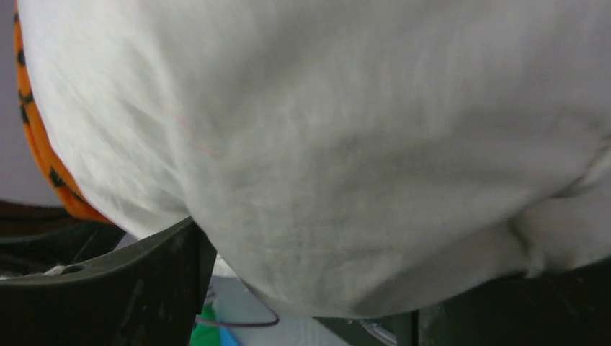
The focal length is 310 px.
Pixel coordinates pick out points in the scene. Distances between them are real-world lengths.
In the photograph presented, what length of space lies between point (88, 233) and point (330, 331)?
0.34 meters

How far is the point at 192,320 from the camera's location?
11.0 cm

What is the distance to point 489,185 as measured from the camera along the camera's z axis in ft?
0.23

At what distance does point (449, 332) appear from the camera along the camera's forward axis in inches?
2.72

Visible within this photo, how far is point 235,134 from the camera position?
0.289 ft

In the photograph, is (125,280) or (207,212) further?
(207,212)

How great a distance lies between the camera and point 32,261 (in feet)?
0.86

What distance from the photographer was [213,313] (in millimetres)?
852

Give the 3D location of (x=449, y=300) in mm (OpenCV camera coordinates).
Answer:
(31, 29, 69)

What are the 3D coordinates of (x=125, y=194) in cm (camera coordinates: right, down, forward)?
(-7.8, 1.0, 13.0)

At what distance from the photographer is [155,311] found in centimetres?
8.4

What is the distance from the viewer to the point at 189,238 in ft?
0.35

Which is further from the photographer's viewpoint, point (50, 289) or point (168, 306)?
point (168, 306)

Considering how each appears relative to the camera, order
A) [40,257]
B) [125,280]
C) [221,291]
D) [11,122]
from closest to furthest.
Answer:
[125,280] → [40,257] → [11,122] → [221,291]

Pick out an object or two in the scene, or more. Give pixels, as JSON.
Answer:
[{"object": "white pillow", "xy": [325, 143]}]

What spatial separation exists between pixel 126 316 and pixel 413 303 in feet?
0.23

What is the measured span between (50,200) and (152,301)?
75.9 cm

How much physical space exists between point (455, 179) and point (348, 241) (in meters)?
0.03
